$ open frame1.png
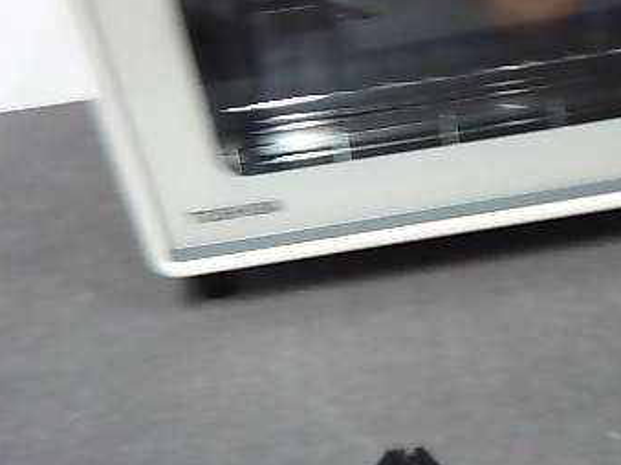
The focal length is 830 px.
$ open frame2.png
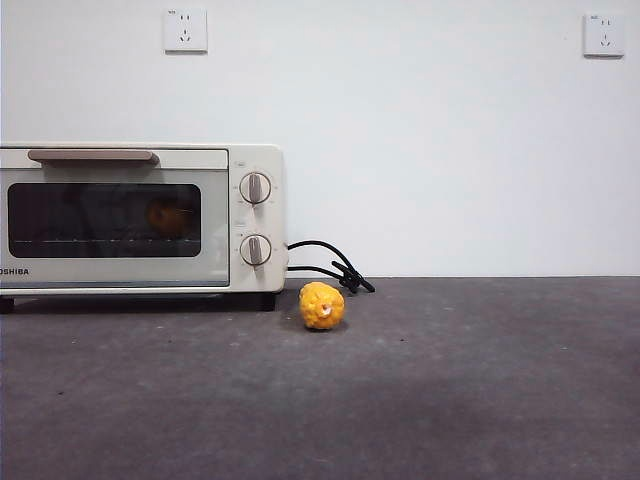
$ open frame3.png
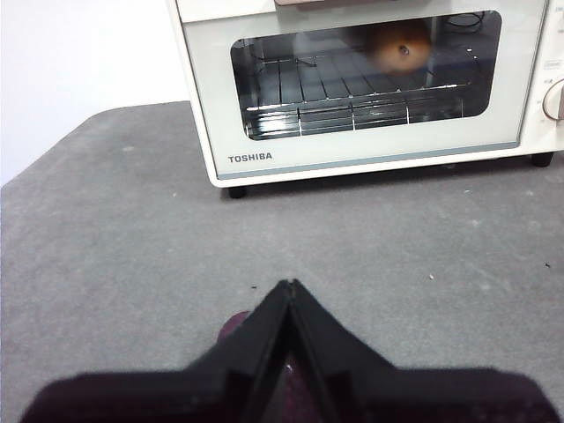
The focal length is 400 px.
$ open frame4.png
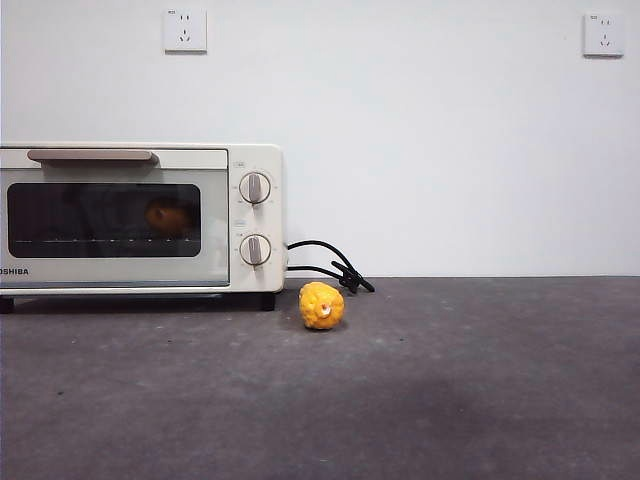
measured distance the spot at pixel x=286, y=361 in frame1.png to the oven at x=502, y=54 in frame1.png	0.16m
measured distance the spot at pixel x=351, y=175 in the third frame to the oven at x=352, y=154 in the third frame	0.06m
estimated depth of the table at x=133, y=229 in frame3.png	0.40m
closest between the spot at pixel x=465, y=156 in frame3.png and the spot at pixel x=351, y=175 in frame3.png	the spot at pixel x=465, y=156 in frame3.png
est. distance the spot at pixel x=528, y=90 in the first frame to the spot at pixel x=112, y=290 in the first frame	0.24m
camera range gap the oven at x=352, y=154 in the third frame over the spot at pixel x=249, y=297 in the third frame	0.08m
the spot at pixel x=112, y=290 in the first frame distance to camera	0.46m
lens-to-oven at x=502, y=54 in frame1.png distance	0.36m
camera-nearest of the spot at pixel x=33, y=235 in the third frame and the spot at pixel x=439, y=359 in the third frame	the spot at pixel x=439, y=359 in the third frame
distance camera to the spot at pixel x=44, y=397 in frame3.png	0.05m
